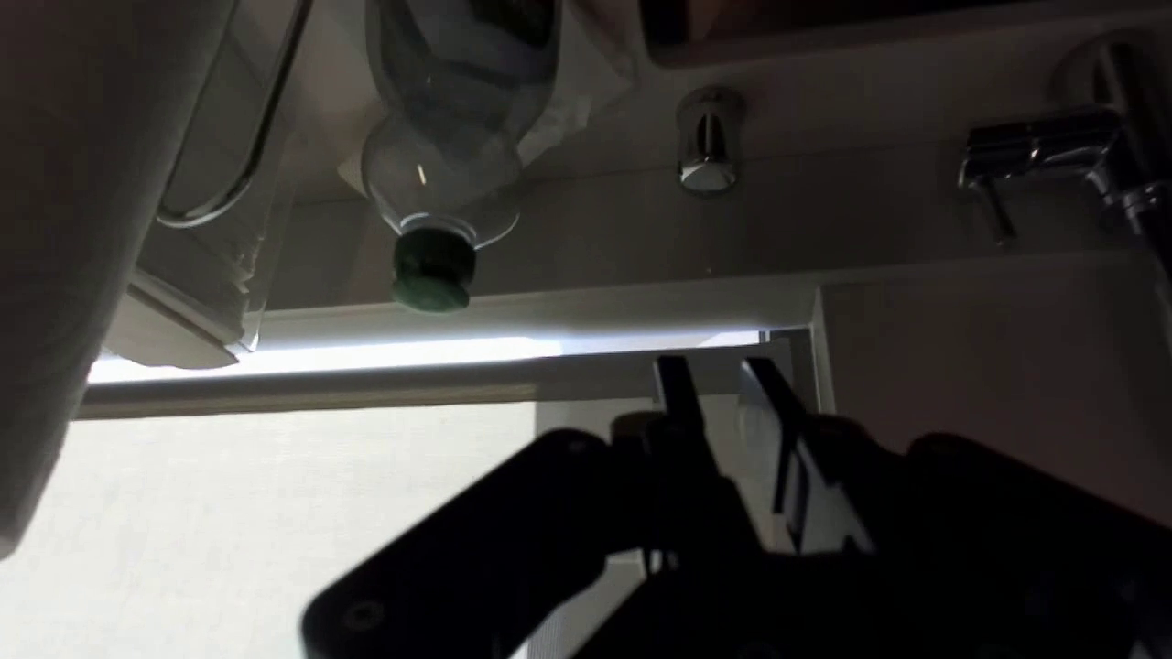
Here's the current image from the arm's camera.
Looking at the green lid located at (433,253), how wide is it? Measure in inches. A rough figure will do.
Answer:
1 in, roughly.
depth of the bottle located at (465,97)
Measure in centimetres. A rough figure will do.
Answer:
Somewhere near 26 cm.
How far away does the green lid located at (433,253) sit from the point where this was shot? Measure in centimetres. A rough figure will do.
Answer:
Estimated at 24 cm.
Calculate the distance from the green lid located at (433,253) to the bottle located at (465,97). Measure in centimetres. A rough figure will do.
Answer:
I'd say 7 cm.
